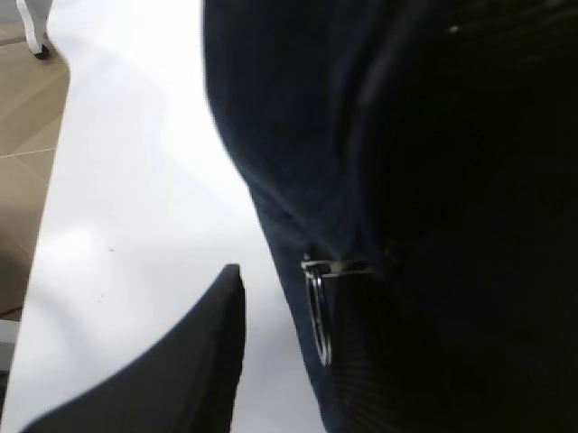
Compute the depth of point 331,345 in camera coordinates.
0.11 meters.
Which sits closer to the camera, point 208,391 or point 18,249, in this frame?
Going with point 208,391.
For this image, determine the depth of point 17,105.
Depth: 1.38 meters.
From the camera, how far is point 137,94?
Around 0.27 meters.
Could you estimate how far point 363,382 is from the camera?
Roughly 0.08 meters from the viewpoint.
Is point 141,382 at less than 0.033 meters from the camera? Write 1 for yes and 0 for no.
0
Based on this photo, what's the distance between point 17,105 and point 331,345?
That's roughly 1.57 meters.
